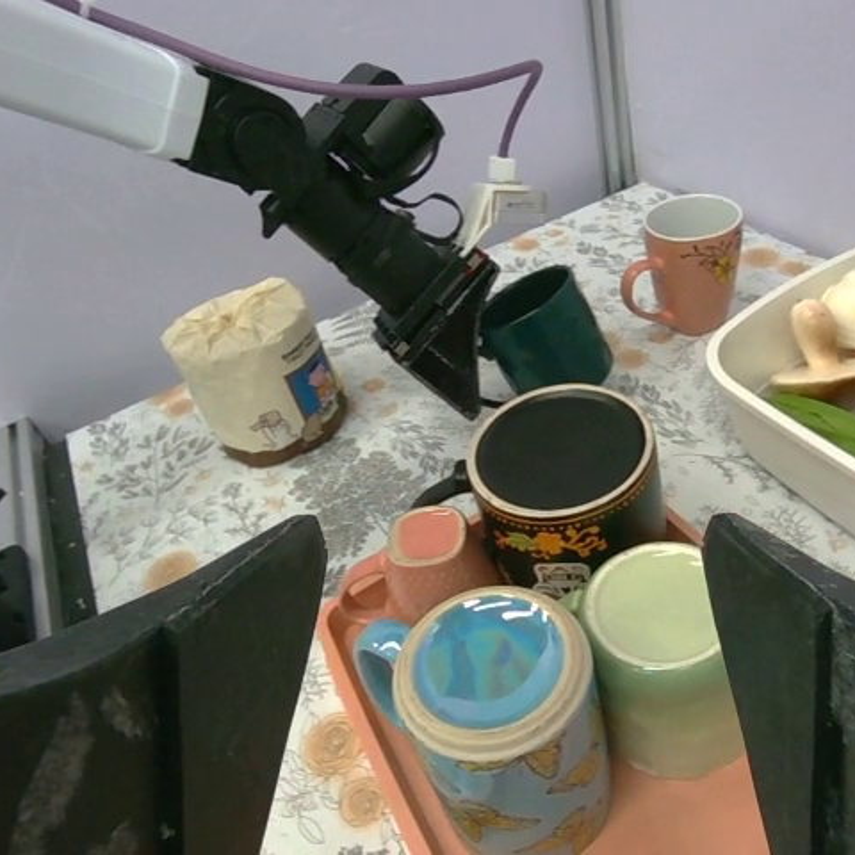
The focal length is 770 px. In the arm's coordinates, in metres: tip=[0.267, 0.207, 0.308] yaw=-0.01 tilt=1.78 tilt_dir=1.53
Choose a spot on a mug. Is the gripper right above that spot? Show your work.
Mug: pixel (544, 330)
Spot straight below the gripper: below the image
Error right in the image ≈ -0.009 m
Error up in the image ≈ 0.381 m
Image right, in the arm's axes = (cos(yaw), sin(yaw)) = (cos(-0.01), sin(-0.01)) = (1.000, -0.010)
Image up, in the arm's axes = (-sin(yaw), cos(yaw)) = (0.010, 1.000)
Move = error right · image right + error up · image up = -0.009 · (1.000, -0.010) + 0.381 · (0.010, 1.000) = (-0.005, 0.381) m
New position = tip + move = (0.267, 0.207) + (-0.005, 0.381) = (0.262, 0.588) m
Distance to move = √((-0.005)² + 0.381²) = 0.381 m
Lined up (within 0.02 m)? 0.381 ≥ 0.02, so no
